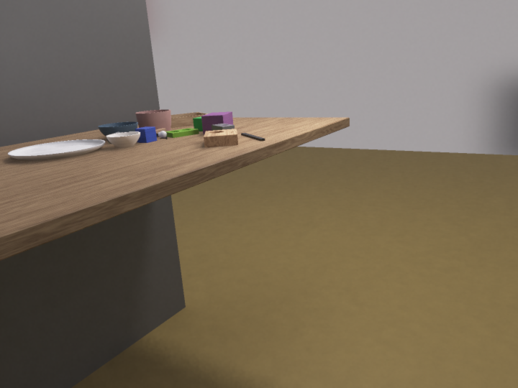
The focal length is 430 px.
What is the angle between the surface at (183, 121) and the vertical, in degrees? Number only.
0
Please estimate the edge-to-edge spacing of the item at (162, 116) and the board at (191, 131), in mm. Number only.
70
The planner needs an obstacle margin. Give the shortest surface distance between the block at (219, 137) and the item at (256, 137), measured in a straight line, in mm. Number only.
30
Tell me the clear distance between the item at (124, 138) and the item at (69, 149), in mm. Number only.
10
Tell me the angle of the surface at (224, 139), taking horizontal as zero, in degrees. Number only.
89
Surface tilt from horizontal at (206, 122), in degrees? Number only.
90
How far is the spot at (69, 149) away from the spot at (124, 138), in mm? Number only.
162
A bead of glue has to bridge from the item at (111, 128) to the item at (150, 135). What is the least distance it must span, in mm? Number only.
82
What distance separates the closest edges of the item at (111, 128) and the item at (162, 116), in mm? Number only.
8
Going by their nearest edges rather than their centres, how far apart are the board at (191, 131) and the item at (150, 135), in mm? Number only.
50
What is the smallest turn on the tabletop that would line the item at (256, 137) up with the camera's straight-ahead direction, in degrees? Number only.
22
